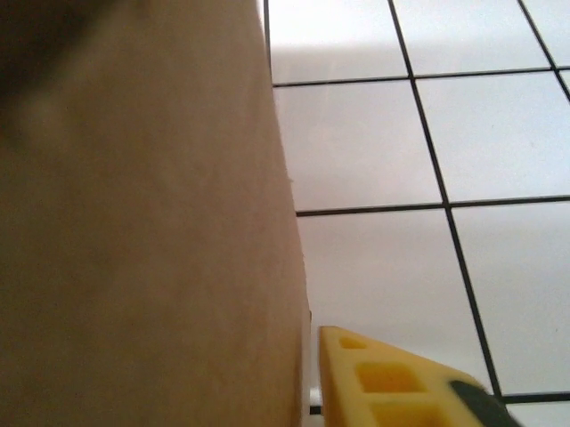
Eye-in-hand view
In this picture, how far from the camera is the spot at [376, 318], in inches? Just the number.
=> 7.0
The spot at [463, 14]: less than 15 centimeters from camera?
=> No
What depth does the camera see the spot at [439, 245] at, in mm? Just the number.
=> 192
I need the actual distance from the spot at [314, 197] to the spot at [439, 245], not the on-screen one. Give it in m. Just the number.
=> 0.074
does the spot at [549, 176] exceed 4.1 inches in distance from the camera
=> Yes
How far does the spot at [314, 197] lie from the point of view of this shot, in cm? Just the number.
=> 20.7
